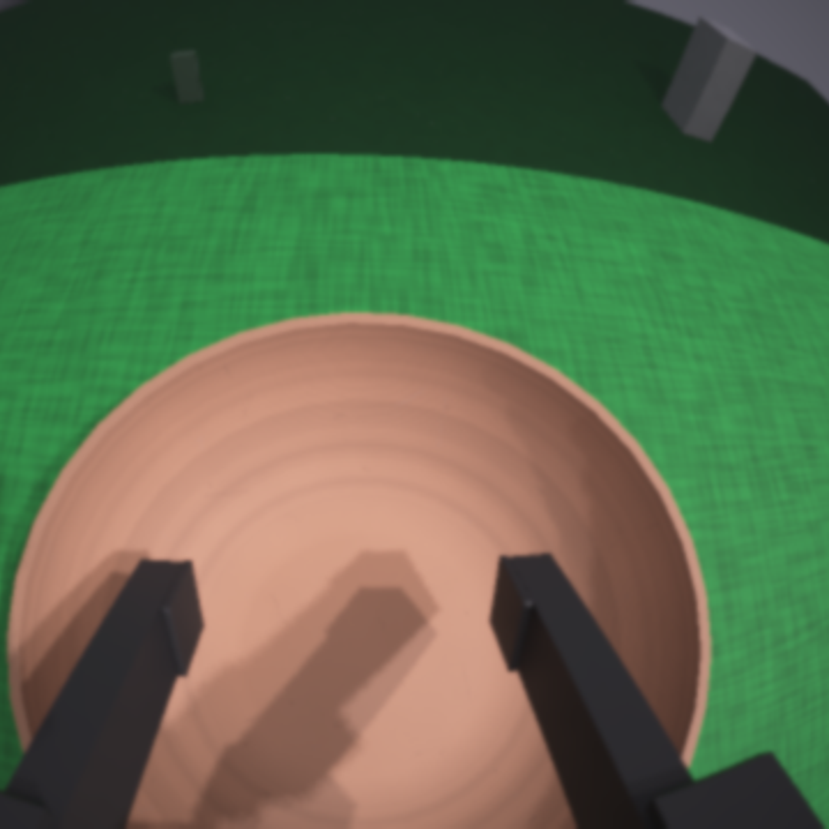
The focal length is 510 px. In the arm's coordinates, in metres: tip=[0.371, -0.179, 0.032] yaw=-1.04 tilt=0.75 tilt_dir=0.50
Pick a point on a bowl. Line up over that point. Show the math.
Bowl: pixel (360, 574)
Going straight down, the gripper lands at: (344, 608)
Error right in the image ≈ 0.005 m
Error up in the image ≈ 0.009 m
Image right, in the arm's axes = (cos(yaw), sin(yaw)) = (cos(-1.04), sin(-1.04)) = (0.506, -0.862)
Image up, in the arm's axes = (-sin(yaw), cos(yaw)) = (0.862, 0.506)
Move = error right * image right + error up * image up = 0.005 * (0.506, -0.862) + 0.009 * (0.862, 0.506) = (0.010, 0.000) m
Goal = tip + move = (0.371, -0.179) + (0.010, 0.000) = (0.381, -0.179) m
Length of the move = sqrt(0.010^2 + 0.000^2) = 0.010 m
Lined up before the move (within 0.02 m)? 0.010 < 0.02, so yes
